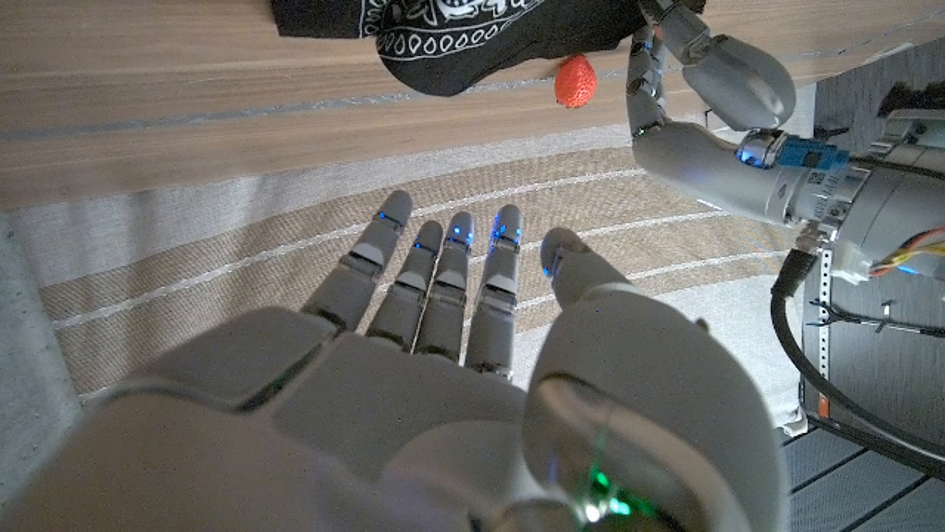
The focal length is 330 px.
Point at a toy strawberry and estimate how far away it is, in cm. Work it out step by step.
Pixel: (575, 79)
Edges: (554, 81), (597, 81)
Span in pixels = 597 - 554 = 43 px
Physical span: about 4.4 cm
Depth = focal length * physical span / span in pixels = 330 * 4.4 / 43 = 33.8 cm
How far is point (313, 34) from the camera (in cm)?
20.6
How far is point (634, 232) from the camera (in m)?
0.75
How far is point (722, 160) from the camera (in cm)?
22.8
